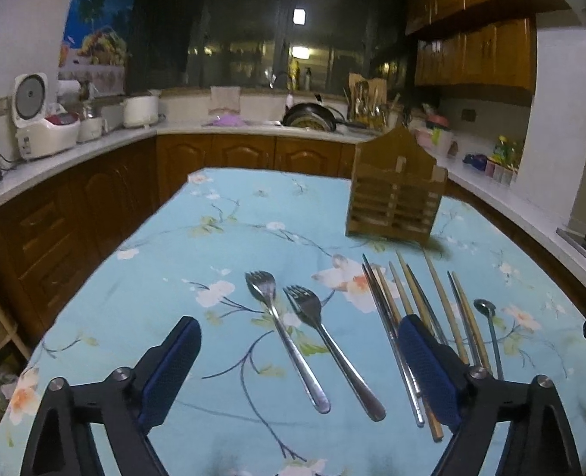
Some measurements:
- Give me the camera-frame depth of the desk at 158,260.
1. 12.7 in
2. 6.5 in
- 1
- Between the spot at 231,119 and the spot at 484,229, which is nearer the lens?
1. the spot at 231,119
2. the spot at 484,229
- 2
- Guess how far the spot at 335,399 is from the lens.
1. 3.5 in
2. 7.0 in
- 2
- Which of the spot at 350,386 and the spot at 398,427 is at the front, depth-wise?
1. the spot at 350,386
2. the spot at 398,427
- 2
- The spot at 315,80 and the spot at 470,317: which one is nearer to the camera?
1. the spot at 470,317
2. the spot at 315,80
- 1
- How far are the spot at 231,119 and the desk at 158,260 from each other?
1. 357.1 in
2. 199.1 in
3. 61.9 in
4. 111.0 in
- 3
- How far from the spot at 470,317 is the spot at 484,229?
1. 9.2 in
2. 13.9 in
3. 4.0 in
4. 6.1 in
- 2
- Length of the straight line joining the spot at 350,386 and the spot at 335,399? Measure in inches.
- 0.7 in.
